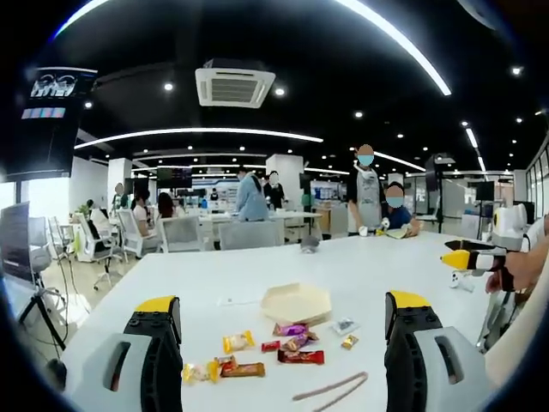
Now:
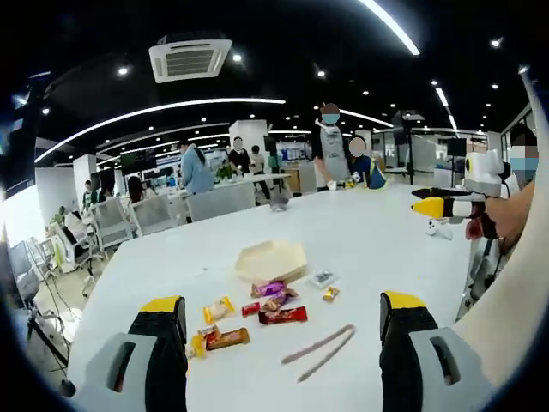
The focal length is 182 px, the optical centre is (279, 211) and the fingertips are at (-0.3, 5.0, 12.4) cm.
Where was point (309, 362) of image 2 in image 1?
[319, 401]
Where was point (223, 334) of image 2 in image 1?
[240, 365]
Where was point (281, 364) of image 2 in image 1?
[292, 400]
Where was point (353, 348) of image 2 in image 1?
[363, 393]
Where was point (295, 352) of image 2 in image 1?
[307, 391]
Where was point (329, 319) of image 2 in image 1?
[345, 365]
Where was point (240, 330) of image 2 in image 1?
[257, 364]
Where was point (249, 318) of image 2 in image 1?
[267, 354]
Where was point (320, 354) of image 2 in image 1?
[331, 395]
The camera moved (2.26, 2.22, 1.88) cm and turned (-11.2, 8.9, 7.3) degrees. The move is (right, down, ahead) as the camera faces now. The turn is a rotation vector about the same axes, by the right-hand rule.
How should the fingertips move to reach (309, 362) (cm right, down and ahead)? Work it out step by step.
Same point in image 1: (319, 401)
Lens distortion: too large to triangulate
Estimated depth ≈ 21.5 cm
Right of the camera ≈ 4.8 cm
Down from the camera ≈ 24.0 cm
Offset = (right, down, depth) − fingertips = (4.8, 24.0, 21.5) − (-0.3, 5.0, 12.4) = (5.1, 19.0, 9.1) cm
Between the fingers? no
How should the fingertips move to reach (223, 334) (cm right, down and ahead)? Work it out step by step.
Same point in image 1: (240, 365)
Lens distortion: too large to triangulate
Estimated depth ≈ 27.1 cm
Right of the camera ≈ -10.3 cm
Down from the camera ≈ 22.7 cm
Offset = (right, down, depth) − fingertips = (-10.3, 22.7, 27.1) − (-0.3, 5.0, 12.4) = (-10.0, 17.7, 14.7) cm
Between the fingers? no
